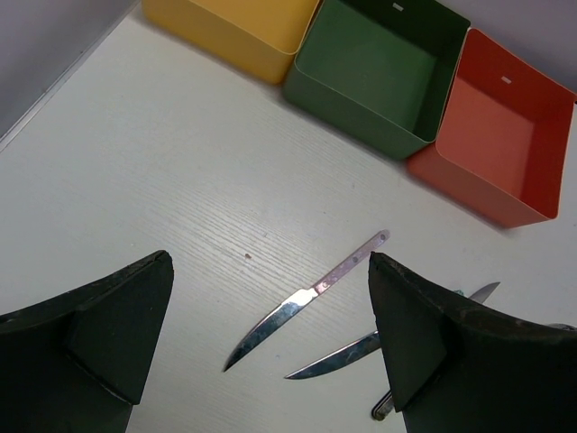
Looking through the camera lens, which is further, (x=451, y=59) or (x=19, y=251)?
(x=451, y=59)

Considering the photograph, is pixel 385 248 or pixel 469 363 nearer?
pixel 469 363

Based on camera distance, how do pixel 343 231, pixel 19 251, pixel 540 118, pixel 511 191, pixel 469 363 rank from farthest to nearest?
pixel 540 118 > pixel 511 191 > pixel 343 231 > pixel 19 251 > pixel 469 363

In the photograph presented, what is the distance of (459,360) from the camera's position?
72 millimetres

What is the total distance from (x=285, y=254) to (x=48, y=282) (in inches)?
8.81

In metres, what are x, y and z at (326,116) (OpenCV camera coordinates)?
(0.054, -0.123, 0.422)

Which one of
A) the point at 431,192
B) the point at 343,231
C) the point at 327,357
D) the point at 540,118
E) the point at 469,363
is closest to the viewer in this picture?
the point at 469,363

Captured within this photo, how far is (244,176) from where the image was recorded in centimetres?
38.8

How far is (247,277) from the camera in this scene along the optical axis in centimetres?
36.3

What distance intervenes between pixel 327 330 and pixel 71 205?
0.28 metres

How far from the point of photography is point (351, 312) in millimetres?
384

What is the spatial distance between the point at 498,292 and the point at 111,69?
52.7 centimetres

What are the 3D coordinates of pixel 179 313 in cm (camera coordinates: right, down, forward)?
(-9.7, 8.9, 33.7)

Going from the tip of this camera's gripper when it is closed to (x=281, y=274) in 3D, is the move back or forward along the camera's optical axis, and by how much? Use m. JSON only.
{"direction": "forward", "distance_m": 0.223}

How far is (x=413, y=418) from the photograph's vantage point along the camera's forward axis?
9.8cm

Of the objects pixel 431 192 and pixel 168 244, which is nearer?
pixel 168 244

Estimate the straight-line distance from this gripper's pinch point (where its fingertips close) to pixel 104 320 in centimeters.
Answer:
7.1

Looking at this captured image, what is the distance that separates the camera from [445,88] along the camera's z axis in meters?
0.44

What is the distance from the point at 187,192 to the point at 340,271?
18.3 centimetres

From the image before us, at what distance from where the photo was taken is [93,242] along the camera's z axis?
1.088 feet

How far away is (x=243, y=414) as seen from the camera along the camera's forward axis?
0.33m

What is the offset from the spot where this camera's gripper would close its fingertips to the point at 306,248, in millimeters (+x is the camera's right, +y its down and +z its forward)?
(32, 14, 238)

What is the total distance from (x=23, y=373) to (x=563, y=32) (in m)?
0.71

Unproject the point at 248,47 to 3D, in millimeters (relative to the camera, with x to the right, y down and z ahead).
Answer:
(-36, -188, 384)

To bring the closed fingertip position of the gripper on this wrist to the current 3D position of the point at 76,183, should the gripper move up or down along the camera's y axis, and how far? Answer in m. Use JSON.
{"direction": "up", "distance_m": 0.052}

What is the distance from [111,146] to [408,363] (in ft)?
1.15

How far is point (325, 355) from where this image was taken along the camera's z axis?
14.37 inches
